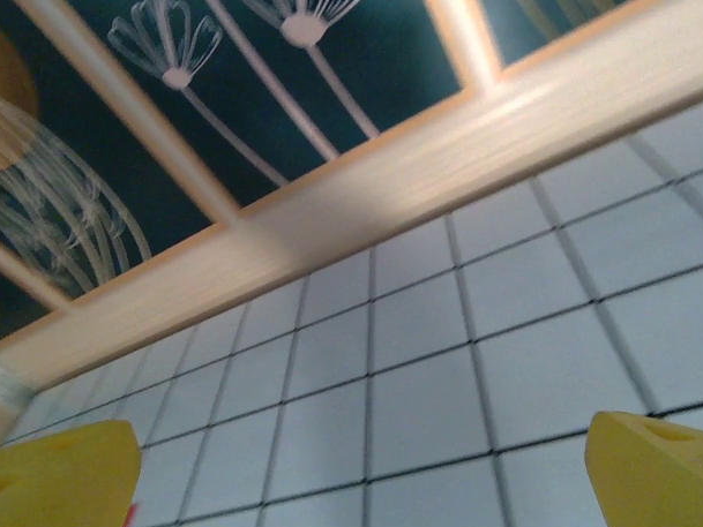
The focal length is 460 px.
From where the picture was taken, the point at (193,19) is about 46.4 cm away.
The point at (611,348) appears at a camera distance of 31.8 cm.
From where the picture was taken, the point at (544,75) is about 47.4 cm away.
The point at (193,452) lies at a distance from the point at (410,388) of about 25.0 cm.
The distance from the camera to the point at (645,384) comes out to 28.8 cm.
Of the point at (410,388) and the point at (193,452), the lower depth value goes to the point at (410,388).
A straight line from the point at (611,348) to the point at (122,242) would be 60.3 cm long.
